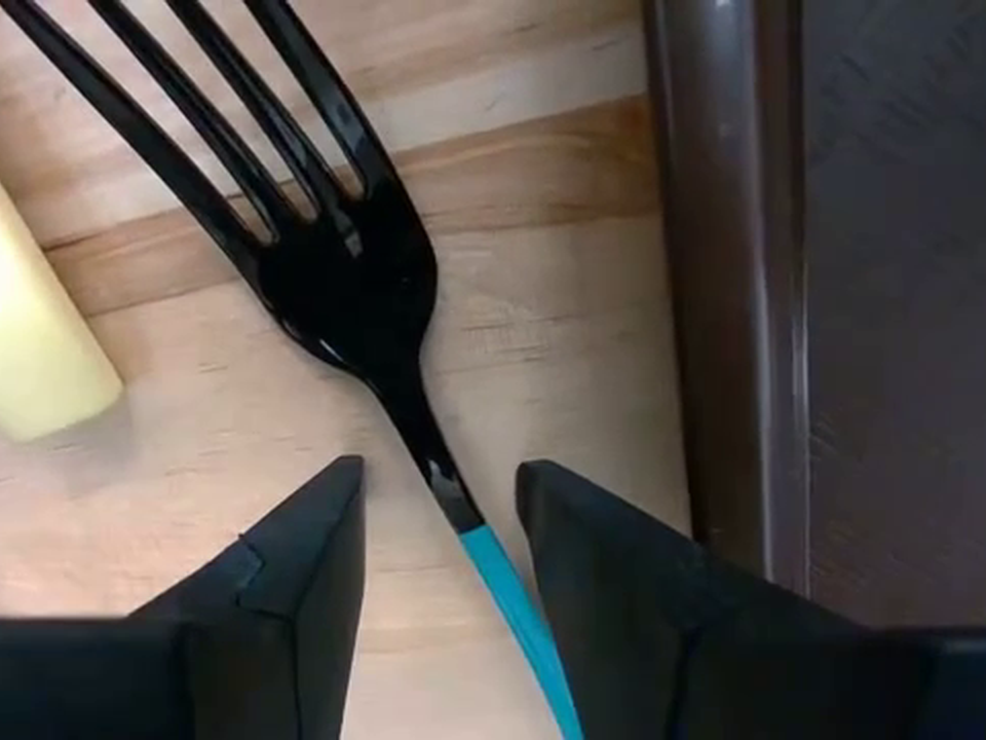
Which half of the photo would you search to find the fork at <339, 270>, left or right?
left

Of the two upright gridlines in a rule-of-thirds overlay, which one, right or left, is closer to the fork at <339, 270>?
left

